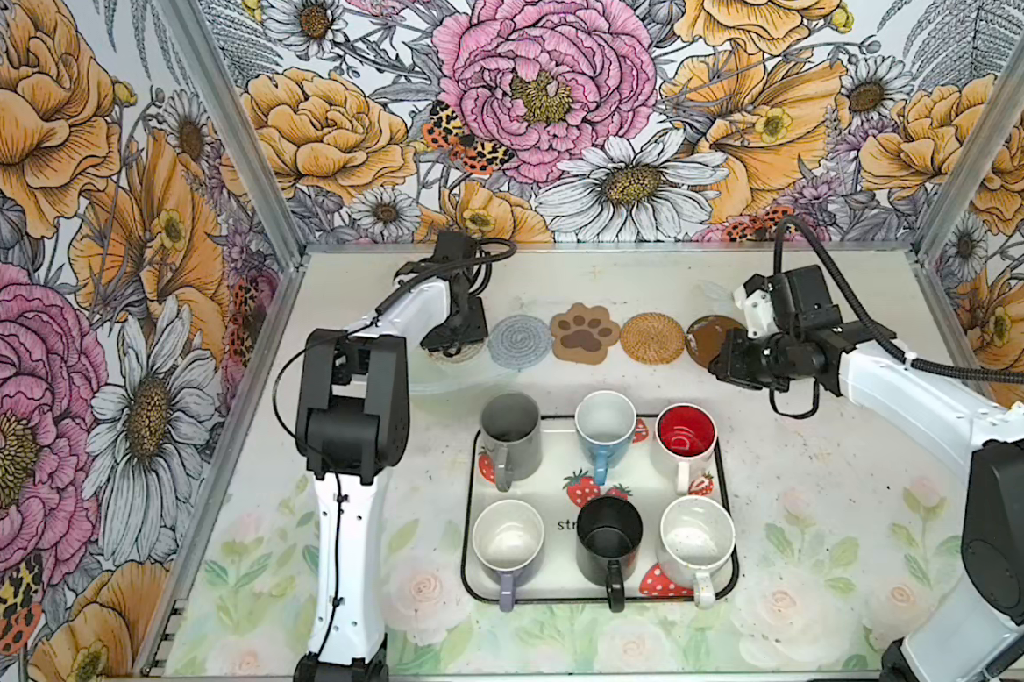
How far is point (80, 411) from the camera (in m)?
0.753
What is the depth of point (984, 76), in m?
1.038
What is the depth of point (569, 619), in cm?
82.5
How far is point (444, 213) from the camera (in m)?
1.237
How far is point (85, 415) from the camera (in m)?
0.759
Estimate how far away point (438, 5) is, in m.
0.949
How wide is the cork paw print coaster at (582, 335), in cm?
12.2
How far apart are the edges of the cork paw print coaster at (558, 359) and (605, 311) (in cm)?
12.3
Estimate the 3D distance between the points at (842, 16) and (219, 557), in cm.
113.6
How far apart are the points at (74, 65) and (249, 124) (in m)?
0.336
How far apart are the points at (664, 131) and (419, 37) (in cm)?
40.8
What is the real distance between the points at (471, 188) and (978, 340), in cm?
91.5
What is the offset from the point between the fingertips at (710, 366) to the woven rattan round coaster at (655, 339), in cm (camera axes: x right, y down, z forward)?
-5.8, -3.0, 18.0
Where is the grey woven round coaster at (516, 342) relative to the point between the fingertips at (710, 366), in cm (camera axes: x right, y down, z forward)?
-28.8, -2.6, 16.9
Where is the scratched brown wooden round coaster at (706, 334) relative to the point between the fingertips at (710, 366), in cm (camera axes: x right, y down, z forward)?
2.8, -3.8, 18.9
